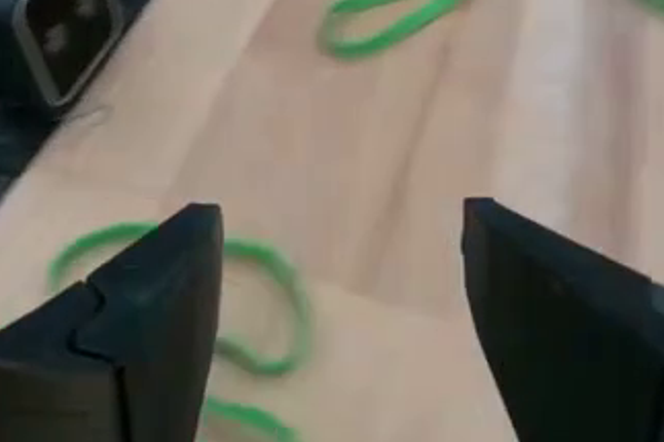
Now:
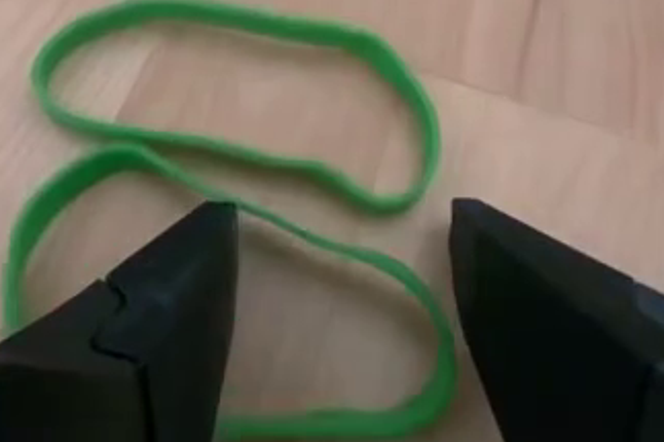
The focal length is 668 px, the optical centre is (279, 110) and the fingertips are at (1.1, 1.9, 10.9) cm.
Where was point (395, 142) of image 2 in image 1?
[280, 322]
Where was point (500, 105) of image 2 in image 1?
[355, 299]
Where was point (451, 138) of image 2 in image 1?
[319, 323]
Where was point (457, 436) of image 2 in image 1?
out of view
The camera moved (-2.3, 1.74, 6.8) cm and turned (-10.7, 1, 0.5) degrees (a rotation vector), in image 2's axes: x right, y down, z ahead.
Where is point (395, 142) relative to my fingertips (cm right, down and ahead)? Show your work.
Same point in image 1: (280, 322)
Lens distortion: small
Corrected for the turn = (280, 322) rotated by (10.7, -1, -0.5) degrees = (270, 191)
Disparity in x = 270 - 395 = -125 px
Pixels from centre = 270 - 279 = -9 px
Depth = (focal length × move right - pixels from centre × move ahead) / disparity = (668 × (-2.3) - (-9) × 6.8) / (-125) = (-1536.4 - (-61.2)) / (-125) = -1475.2 / (-125) = 11.8 cm
Right of the camera = (x - centre x) × depth / focal length = (395 - 279) × 11.8 / 668 = 2.0 cm
Down from the camera = (y - centre y) × depth / focal length = (142 - 110) × 11.8 / 668 = 0.6 cm
Offset = (right, down, depth) - fingertips = (2.0, 0.6, 11.8) - (1.1, 1.9, 10.9) = (0.9, -1.3, 0.9) cm
Is that point where the fingertips would close? maybe
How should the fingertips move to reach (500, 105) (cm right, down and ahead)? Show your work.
Same point in image 1: (355, 299)
Lens distortion: small
Corrected for the turn = (355, 299) rotated by (10.7, -1, -0.5) degrees = (342, 169)
Disparity in x = 342 - 500 = -158 px
Pixels from centre = 342 - 279 = 63 px
Depth = (focal length × move right - pixels from centre × move ahead) / disparity = (668 × (-2.3) - 63 × 6.8) / (-158) = (-1536.4 - 428.4) / (-158) = -1964.8 / (-158) = 12.4 cm
Right of the camera = (x - centre x) × depth / focal length = (500 - 279) × 12.4 / 668 = 4.1 cm
Down from the camera = (y - centre y) × depth / focal length = (105 - 110) × 12.4 / 668 = -0.1 cm
Offset = (right, down, depth) - fingertips = (4.1, -0.1, 12.4) - (1.1, 1.9, 10.9) = (3.0, -2.0, 1.5) cm
Is that point where the fingertips would close? no
